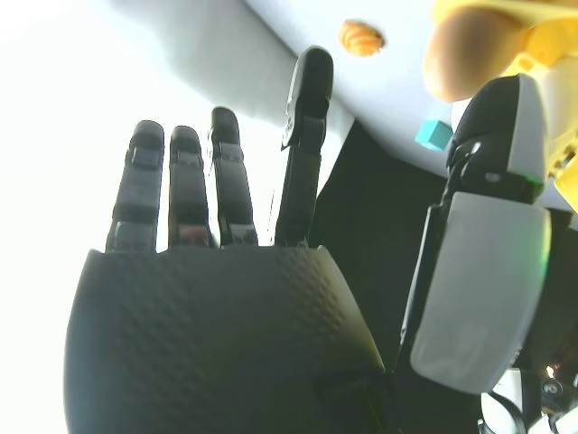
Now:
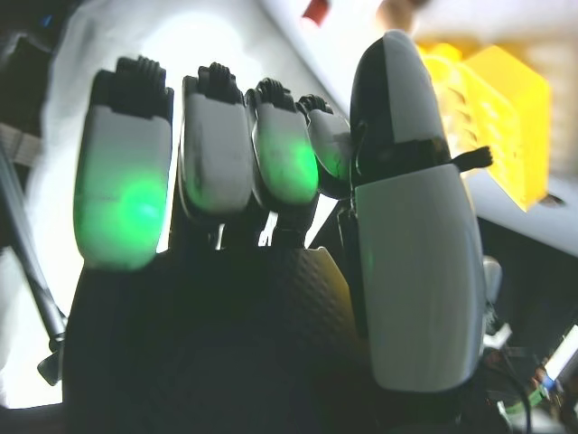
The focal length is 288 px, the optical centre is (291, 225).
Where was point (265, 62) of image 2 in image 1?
[185, 27]
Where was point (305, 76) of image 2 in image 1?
[262, 38]
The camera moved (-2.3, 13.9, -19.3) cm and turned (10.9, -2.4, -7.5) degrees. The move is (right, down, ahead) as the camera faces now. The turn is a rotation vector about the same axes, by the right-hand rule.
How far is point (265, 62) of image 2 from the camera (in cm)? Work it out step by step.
Match in image 1: (185, 27)
Lens distortion: too large to triangulate
Estimated depth ≈ 49.3 cm
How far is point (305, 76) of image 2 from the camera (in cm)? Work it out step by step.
Match in image 1: (262, 38)
Lens distortion: small
Without the rotation = (262, 38) rotated by (-10.9, 2.4, 7.5) degrees = (295, 107)
Parallax in y = 107 − 76 = 31 px
Pixels from centre = 107 − 225 = -118 px
Depth = (focal length × move down − pixels from centre × move ahead) / parallax = (288 × 13.9 − (-118) × (-19.3)) / 31 = (4003.2 − 2277.4) / 31 = 1725.8 / 31 = 55.7 cm
